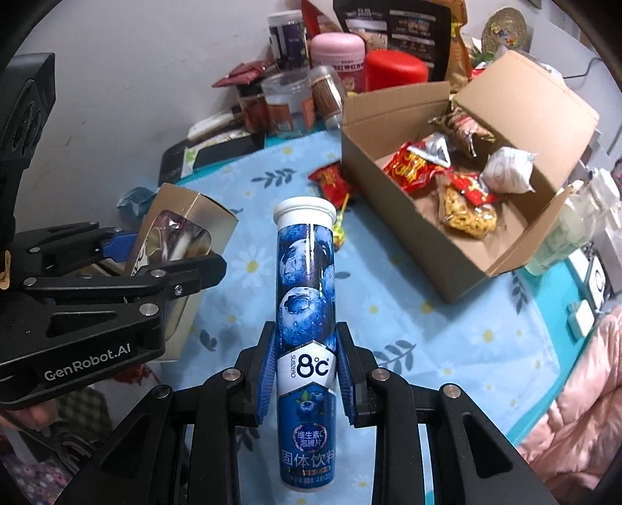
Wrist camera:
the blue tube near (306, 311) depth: 3.8 inches
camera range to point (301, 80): 12.0 inches
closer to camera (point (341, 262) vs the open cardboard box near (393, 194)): The open cardboard box near (393, 194)
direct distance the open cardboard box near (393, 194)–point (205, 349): 10.3 inches
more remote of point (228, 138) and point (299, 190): Point (228, 138)
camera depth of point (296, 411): 3.3 inches
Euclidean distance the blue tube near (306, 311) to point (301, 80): 15.1 inches
